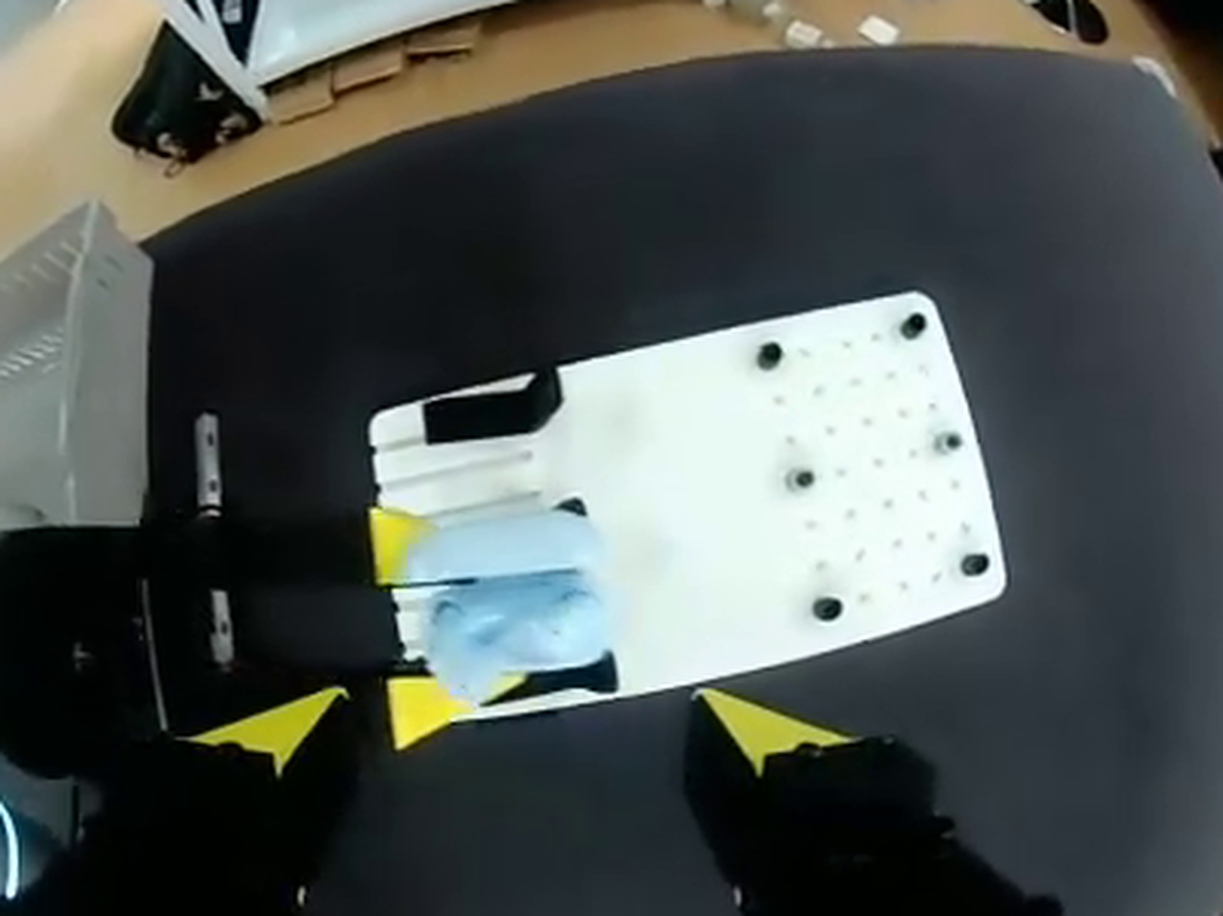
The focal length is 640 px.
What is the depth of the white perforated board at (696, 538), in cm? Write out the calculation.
True size ≈ 15.9 cm
Opposite edges: (649, 346), (730, 676)
Size in pixels = √((730 − 649)² + (676 − 346)²) = 340 px
Depth = focal length × true size ÷ size in pixels = 640 × 15.9 ÷ 340 = 29.9 cm
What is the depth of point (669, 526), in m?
0.287
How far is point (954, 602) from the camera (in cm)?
25.6
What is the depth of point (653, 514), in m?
0.289
